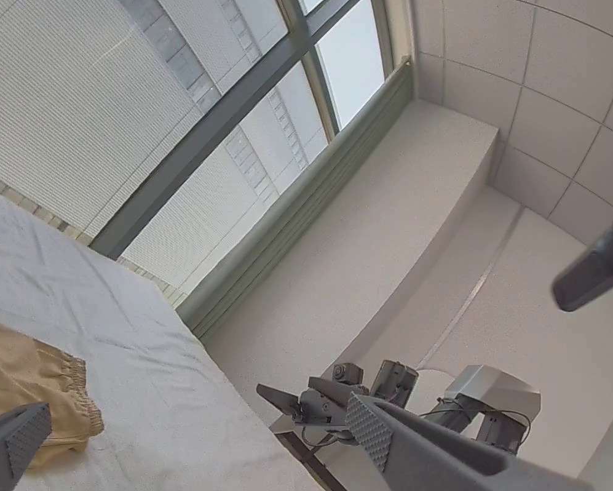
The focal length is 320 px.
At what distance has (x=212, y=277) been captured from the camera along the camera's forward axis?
78.85 inches

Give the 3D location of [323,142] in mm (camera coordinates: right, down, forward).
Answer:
(147, -764, 2401)

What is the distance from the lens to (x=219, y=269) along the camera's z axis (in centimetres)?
201.7

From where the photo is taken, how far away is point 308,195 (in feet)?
7.443

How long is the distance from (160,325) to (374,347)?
2066mm

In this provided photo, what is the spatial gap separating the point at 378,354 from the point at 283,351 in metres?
1.004

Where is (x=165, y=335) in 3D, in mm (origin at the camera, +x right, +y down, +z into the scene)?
(-522, 352, 1106)

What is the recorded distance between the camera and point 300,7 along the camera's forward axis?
1611 mm

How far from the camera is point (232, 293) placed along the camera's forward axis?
84.29 inches

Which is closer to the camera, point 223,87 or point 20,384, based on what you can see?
point 20,384

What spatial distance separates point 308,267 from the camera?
2.363 meters

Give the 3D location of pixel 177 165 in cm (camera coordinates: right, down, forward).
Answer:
(-60.9, -40.1, 144.2)

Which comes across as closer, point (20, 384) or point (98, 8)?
point (20, 384)

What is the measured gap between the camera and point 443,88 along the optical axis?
104.77 inches

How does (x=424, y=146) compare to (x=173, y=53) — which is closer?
(x=173, y=53)

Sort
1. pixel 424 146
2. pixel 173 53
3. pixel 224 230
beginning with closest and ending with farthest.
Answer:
pixel 173 53
pixel 224 230
pixel 424 146

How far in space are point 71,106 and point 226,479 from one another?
4.521ft

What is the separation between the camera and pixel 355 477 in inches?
91.01

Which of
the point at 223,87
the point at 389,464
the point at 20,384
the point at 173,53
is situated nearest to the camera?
the point at 389,464

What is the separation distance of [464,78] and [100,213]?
2.842 meters

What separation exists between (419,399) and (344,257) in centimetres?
134.2

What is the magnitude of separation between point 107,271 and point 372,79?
101.01 inches

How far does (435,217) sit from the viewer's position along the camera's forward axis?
243.5cm
